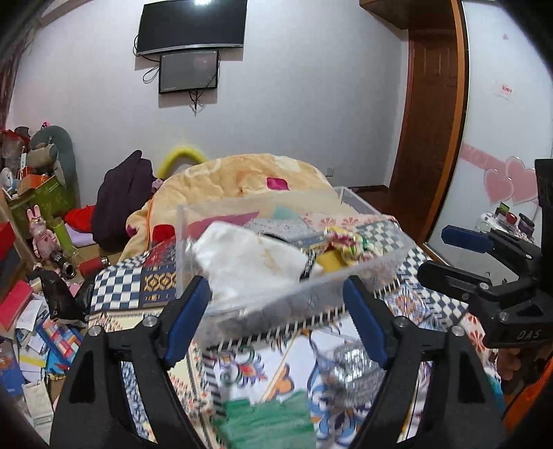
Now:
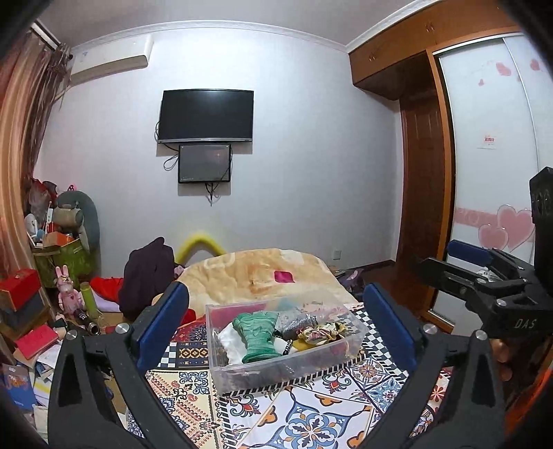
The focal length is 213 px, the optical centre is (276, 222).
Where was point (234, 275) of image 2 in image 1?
[220, 182]
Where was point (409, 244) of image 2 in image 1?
[404, 173]
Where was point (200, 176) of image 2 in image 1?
[183, 85]
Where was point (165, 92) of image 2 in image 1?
[145, 6]
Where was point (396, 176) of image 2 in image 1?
[397, 102]
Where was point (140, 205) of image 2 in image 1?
[117, 124]
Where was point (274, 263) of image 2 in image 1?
[267, 169]
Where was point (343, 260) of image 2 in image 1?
[335, 178]
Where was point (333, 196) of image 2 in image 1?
[329, 110]
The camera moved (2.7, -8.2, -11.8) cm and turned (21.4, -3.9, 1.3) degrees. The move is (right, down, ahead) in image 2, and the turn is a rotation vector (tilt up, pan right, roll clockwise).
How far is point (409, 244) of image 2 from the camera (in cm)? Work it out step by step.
In image 1: (404, 173)
Lens distortion: too large to triangulate
Depth by eye ≈ 209.0 cm
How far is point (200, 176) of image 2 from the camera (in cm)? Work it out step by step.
In image 1: (183, 85)
Lens distortion: too large to triangulate
Depth by eye ≈ 146.8 cm
